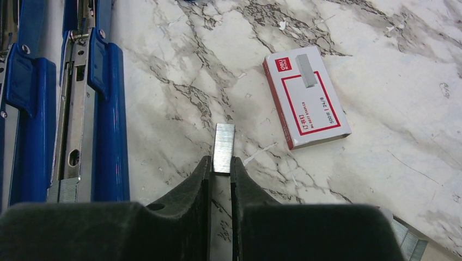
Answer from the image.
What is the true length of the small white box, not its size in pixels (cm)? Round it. ~7 centimetres
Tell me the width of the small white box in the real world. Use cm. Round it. ~4 centimetres
